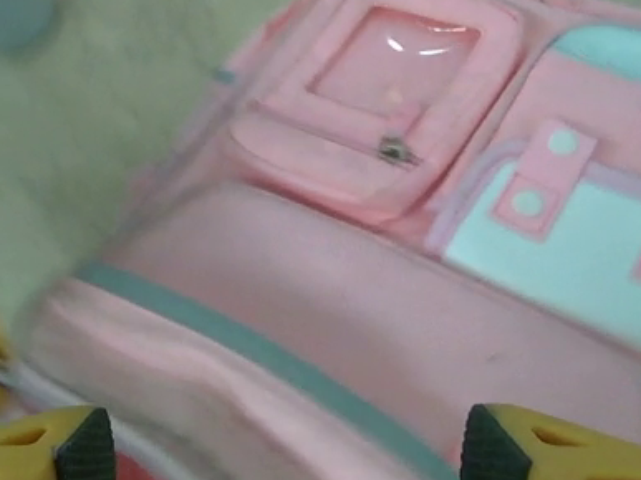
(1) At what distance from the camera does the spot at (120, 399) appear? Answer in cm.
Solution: 23.3
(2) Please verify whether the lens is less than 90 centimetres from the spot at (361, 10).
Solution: Yes
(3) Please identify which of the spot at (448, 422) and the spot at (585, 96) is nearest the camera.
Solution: spot at (448, 422)
